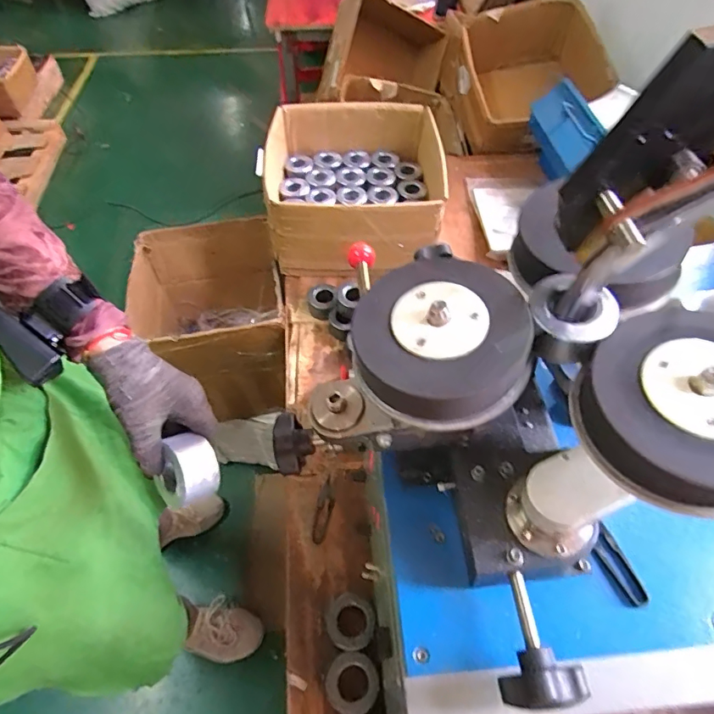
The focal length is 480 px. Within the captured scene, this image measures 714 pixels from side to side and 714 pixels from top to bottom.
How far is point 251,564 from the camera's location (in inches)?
49.37

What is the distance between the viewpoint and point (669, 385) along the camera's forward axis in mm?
310

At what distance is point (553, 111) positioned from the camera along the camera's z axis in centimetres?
103.5

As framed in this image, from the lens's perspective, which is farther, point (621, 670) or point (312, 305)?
point (312, 305)

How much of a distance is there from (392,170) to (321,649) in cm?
88.8

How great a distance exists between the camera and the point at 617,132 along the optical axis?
0.942 feet

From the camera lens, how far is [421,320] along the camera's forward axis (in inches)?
14.16

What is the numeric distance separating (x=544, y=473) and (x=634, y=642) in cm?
18.2

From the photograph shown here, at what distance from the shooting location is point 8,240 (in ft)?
1.25

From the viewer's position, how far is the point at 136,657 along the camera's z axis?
0.62 metres

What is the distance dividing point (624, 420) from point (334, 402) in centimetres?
23.5

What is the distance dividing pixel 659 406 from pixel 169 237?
974mm

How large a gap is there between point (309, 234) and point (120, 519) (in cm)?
54.5

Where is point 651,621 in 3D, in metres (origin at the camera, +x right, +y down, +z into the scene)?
(0.262, 0.234, 0.425)

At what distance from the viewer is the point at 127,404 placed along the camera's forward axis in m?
0.40

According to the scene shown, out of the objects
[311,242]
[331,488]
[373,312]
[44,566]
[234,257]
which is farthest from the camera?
[234,257]

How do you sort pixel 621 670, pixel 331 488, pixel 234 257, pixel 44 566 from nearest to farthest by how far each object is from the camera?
pixel 621 670 < pixel 44 566 < pixel 331 488 < pixel 234 257

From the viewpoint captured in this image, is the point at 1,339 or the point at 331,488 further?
the point at 331,488

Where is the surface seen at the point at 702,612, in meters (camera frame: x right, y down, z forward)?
(0.307, 0.227, 0.425)

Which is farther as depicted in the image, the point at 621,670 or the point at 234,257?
the point at 234,257

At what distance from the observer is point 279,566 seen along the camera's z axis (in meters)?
1.25

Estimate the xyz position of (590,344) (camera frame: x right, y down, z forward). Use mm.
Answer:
(165, -9, 337)

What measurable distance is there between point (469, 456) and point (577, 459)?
4.30 inches
